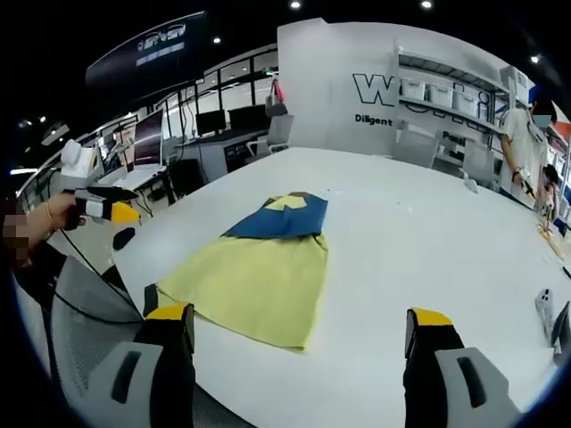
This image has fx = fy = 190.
**Question:** closer one? point (185, 151) / point (234, 267)
**Answer:** Point (234, 267)

**Question:** closer one? point (420, 146) / the dress located at (259, 279)
**Answer:** The dress located at (259, 279)

**Question:** closer one? point (227, 99) / point (254, 74)
**Answer:** Point (254, 74)

